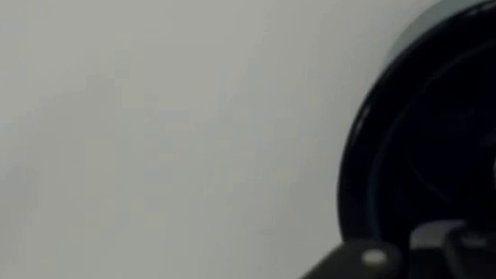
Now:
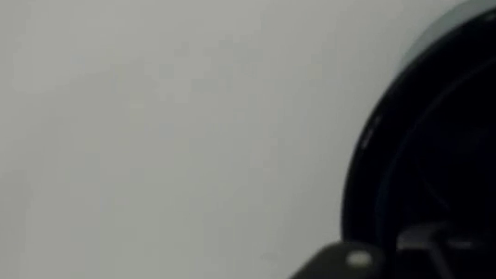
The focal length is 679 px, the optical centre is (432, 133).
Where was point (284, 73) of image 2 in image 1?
[277, 60]
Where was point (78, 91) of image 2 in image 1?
[80, 74]
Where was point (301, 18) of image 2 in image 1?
[294, 7]
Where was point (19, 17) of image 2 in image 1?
[25, 3]
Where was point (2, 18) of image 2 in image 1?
[8, 4]
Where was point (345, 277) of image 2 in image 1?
on the gripper
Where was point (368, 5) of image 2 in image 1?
out of view
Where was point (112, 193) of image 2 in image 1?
[112, 171]
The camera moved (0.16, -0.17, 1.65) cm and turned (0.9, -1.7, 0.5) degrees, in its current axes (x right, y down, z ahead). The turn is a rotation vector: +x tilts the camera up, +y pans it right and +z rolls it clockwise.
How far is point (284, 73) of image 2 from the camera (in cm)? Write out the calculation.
In image 1: (277, 60)
Lens distortion: small
Corrected for the turn = (277, 60) rotated by (-0.9, 1.7, -0.5) degrees = (298, 72)
Disparity in x = 298 - 284 = 14 px
Pixels from centre = 298 - 432 = -134 px
Depth = (focal length × move right - pixels from centre × move ahead) / disparity = (679 × 0.16 - (-134) × 1.65) / 14 = (108.64 - (-221.1)) / 14 = 329.74 / 14 = 23.6 cm
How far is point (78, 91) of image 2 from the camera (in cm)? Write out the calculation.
In image 1: (80, 74)
Lens distortion: small
Corrected for the turn = (80, 74) rotated by (-0.9, 1.7, -0.5) degrees = (105, 88)
Disparity in x = 105 - 78 = 27 px
Pixels from centre = 105 - 432 = -327 px
Depth = (focal length × move right - pixels from centre × move ahead) / disparity = (679 × 0.16 - (-327) × 1.65) / 27 = (108.64 - (-539.55)) / 27 = 648.19 / 27 = 24.0 cm
